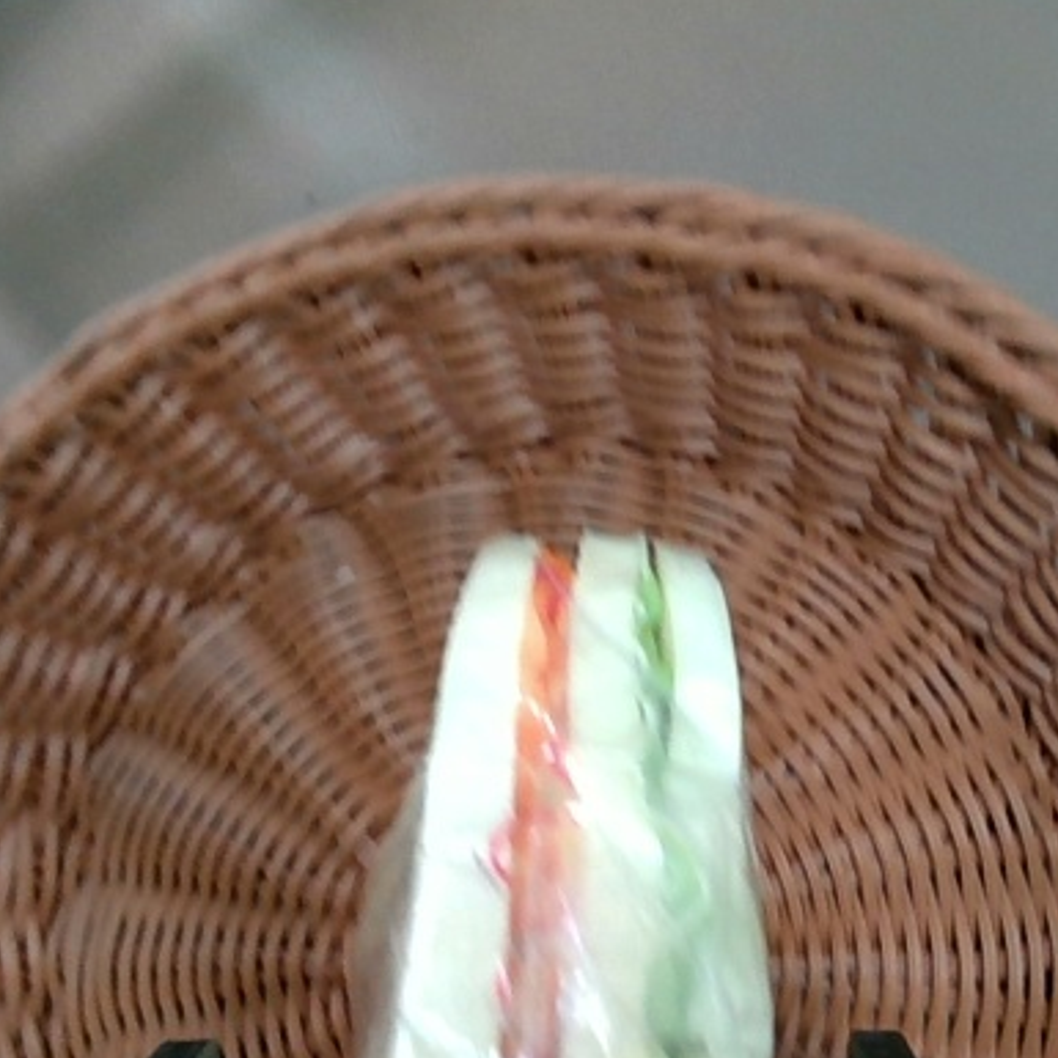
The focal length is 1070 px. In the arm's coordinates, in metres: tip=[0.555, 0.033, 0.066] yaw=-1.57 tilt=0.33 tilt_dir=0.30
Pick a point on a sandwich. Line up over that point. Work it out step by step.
Sandwich: at (586, 894)
Spot straight below the gripper: (528, 1003)
Error right in the picture ≈ 0.012 m
Error up in the picture ≈ 0.018 m
Picture right, in the arm's axes = (cos(yaw), sin(yaw)) = (cos(-1.57), sin(-1.57)) = (0.001, -1.000)
Picture up, in the arm's axes = (-sin(yaw), cos(yaw)) = (1.000, 0.001)
Move = error right × picture right + error up × picture up = 0.012 × (0.001, -1.000) + 0.018 × (1.000, 0.001) = (0.018, -0.012) m
Goal = tip + move = (0.555, 0.033) + (0.018, -0.012) = (0.573, 0.021) m
Length of the move = √(0.018² + (-0.012)²) = 0.022 m
Lined up to begin with (within 0.02 m)? 0.022 ≥ 0.02, so no
